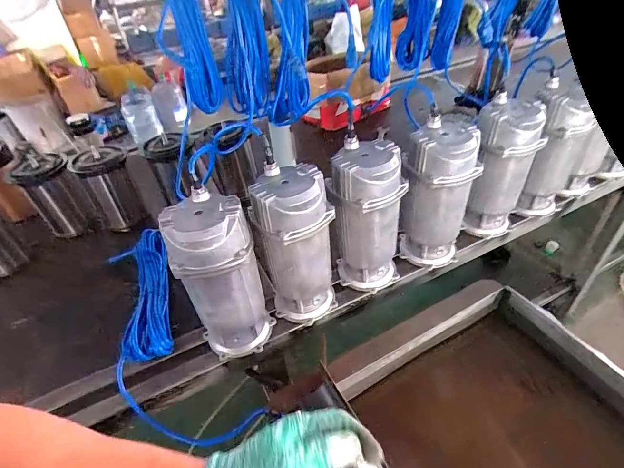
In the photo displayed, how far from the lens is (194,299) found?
0.581 metres

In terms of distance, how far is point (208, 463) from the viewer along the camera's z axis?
0.959 feet

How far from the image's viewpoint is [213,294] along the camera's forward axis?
564 millimetres

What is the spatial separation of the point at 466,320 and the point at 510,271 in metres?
1.365

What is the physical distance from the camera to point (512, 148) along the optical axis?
72.2 centimetres

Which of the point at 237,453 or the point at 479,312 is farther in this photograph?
the point at 479,312

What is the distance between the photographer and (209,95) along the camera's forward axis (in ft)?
2.924

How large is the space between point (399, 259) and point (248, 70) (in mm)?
560

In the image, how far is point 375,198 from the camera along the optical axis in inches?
24.76

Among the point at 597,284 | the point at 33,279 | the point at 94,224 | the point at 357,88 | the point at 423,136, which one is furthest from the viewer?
the point at 597,284

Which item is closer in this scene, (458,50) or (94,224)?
(94,224)

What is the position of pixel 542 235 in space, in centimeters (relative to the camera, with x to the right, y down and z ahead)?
(121.5, 0.6, 188.7)

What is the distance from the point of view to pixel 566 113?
2.466 feet

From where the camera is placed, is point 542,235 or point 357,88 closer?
point 357,88

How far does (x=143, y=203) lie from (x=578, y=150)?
1.248 m

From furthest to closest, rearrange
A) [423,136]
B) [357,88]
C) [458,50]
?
[458,50], [357,88], [423,136]

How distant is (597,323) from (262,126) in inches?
64.41

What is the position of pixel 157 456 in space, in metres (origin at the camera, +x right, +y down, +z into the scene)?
(-0.129, 0.185, 0.298)

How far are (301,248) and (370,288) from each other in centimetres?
24.5

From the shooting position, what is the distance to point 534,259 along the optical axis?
1.930 m

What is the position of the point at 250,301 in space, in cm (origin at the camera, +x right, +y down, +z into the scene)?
(-10.0, 11.0, 58.4)

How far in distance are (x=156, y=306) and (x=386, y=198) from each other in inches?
20.36

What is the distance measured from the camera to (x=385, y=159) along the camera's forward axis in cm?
63.5
